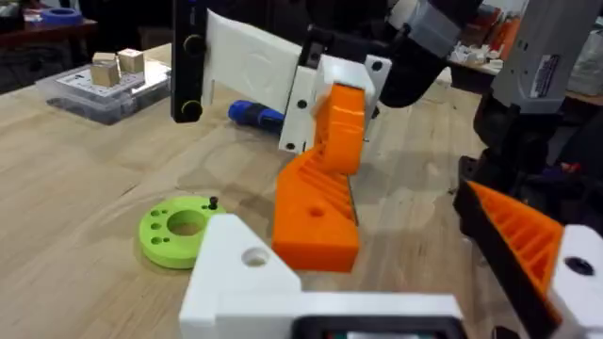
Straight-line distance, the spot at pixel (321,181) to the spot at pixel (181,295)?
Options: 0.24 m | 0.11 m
0.24 m
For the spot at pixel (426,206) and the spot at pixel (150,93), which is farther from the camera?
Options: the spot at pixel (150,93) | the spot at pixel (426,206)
the spot at pixel (150,93)
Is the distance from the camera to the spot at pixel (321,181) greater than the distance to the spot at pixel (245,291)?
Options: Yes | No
Yes
